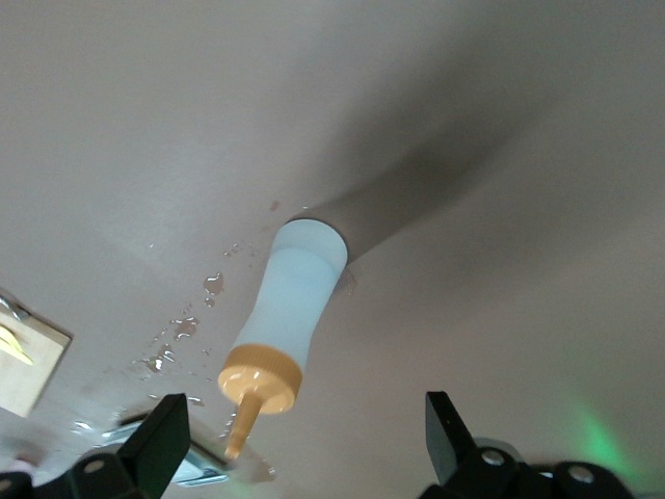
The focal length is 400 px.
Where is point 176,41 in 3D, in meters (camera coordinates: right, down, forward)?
(-0.115, -0.153, 0.290)

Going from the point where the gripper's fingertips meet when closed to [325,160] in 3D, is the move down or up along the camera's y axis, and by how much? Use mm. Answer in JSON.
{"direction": "up", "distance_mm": 133}

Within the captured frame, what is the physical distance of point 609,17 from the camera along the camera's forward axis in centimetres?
23.4

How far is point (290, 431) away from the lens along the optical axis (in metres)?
0.623

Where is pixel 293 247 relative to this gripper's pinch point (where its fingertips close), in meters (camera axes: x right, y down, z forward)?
(-0.024, -0.062, 0.175)

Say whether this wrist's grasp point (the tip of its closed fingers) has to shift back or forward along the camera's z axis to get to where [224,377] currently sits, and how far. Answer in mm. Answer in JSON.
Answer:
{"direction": "forward", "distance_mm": 96}

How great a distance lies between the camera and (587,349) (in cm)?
39.8

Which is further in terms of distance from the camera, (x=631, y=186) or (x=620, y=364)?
(x=620, y=364)

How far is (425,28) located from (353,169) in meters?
0.113

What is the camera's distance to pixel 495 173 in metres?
0.305

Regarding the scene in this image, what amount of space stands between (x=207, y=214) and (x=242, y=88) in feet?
0.430

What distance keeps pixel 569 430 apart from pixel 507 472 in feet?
1.601

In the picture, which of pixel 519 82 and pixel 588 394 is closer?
pixel 519 82

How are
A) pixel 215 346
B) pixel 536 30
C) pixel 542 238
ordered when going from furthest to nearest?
pixel 215 346 > pixel 542 238 > pixel 536 30

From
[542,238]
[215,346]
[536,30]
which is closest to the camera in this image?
[536,30]

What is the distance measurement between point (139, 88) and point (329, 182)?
0.169 metres

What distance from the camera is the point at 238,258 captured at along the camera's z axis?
412 millimetres

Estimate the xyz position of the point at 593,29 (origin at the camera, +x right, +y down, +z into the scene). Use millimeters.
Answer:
(155, -133, 239)

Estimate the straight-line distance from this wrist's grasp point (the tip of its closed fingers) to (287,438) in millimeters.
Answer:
534

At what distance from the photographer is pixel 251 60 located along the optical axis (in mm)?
288

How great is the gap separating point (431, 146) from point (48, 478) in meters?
1.288

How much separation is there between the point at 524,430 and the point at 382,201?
0.374 metres

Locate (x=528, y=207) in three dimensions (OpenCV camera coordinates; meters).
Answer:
(0.153, -0.035, 0.317)

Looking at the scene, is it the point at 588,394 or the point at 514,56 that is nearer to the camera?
the point at 514,56

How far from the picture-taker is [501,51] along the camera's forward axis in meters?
0.255

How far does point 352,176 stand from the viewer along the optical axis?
0.330m

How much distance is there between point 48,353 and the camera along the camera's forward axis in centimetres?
58.1
